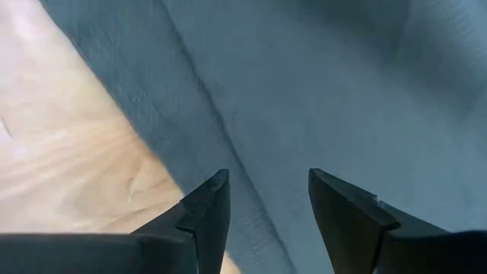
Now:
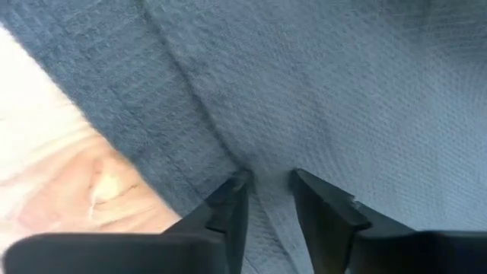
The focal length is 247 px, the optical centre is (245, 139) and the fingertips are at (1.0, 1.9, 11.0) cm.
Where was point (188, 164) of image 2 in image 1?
[206, 165]
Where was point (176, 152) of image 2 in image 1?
[199, 156]
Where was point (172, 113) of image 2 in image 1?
[198, 125]
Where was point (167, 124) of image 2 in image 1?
[194, 133]
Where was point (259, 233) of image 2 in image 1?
[257, 224]
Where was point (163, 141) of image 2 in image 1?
[190, 147]
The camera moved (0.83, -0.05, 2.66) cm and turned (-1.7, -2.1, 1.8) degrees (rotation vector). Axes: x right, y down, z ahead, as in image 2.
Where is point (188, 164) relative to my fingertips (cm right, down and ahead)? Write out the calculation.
Same point in image 1: (206, 165)
Lens distortion: small
With the camera's turn undone = (206, 165) rotated by (1.7, 2.1, -1.8) degrees = (216, 159)
Disparity in x = 216 − 188 = 28 px
Pixels from centre = 216 − 245 = -29 px
Depth = (focal length × move right − pixels from centre × move ahead) ÷ disparity = (247 × 0.83 − (-29) × 2.66) ÷ 28 = (205.01 − (-77.14)) ÷ 28 = 282.15 ÷ 28 = 10.1 cm
Right of the camera = (x − centre x) × depth ÷ focal length = (188 − 245) × 10.1 ÷ 247 = -2.3 cm
Down from the camera = (y − centre y) × depth ÷ focal length = (164 − 139) × 10.1 ÷ 247 = 1.0 cm
From the fingertips = (right, down, depth) − fingertips = (-2.3, 1.0, 10.1) − (1.0, 1.9, 11.0) = (-3.3, -0.9, -0.9) cm
Would closing now pinch that exact spot? maybe
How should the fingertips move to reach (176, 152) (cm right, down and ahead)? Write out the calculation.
Same point in image 1: (199, 156)
Lens distortion: small
With the camera's turn undone = (199, 156) rotated by (1.7, 2.1, -1.8) degrees = (209, 150)
Disparity in x = 209 − 176 = 33 px
Pixels from centre = 209 − 245 = -36 px
Depth = (focal length × move right − pixels from centre × move ahead) ÷ disparity = (247 × 0.83 − (-36) × 2.66) ÷ 33 = (205.01 − (-95.76)) ÷ 33 = 300.77 ÷ 33 = 9.1 cm
Right of the camera = (x − centre x) × depth ÷ focal length = (176 − 245) × 9.1 ÷ 247 = -2.5 cm
Down from the camera = (y − centre y) × depth ÷ focal length = (152 − 139) × 9.1 ÷ 247 = 0.5 cm
From the fingertips = (right, down, depth) − fingertips = (-2.5, 0.5, 9.1) − (1.0, 1.9, 11.0) = (-3.5, -1.4, -1.9) cm
Would closing now pinch that exact spot? no
